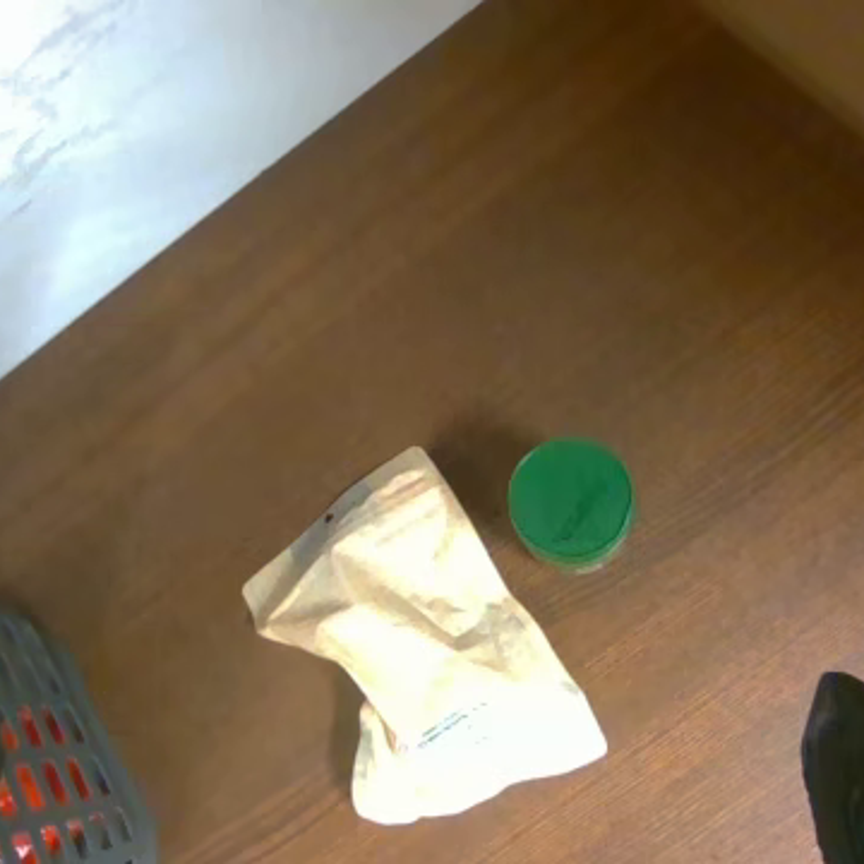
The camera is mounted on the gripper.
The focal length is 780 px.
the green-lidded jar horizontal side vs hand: right
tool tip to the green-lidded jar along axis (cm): 29.4
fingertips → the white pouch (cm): 38.2
